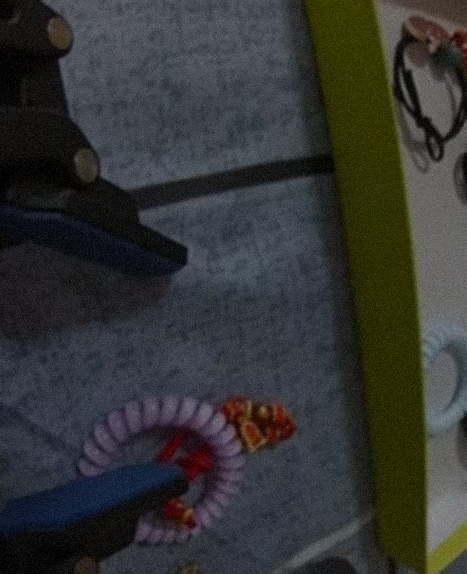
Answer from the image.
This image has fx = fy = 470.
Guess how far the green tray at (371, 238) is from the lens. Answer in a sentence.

It's about 150 millimeters away.

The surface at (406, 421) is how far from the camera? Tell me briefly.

About 155 millimeters from the camera.

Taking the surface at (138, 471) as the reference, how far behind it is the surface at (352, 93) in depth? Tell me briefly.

Approximately 35 millimeters.

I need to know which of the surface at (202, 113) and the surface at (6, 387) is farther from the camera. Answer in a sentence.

The surface at (202, 113), it's more distant.

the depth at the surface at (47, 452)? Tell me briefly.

118 millimeters from the camera.

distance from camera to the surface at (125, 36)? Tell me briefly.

Close to 121 millimeters.

